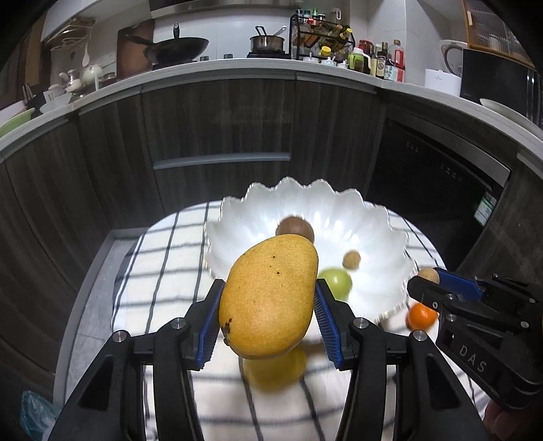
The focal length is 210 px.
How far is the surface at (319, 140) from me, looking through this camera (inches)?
Maybe 31.1 inches.
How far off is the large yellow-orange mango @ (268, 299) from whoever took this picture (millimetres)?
I'd estimate 90 millimetres.
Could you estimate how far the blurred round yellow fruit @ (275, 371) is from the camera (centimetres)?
Somewhere near 15.0 centimetres.
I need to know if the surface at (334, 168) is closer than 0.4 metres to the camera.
Nope
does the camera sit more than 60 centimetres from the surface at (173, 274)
Nope
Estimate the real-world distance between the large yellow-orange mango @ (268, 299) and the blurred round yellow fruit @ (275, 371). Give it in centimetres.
Roughly 11.0 centimetres in a straight line.
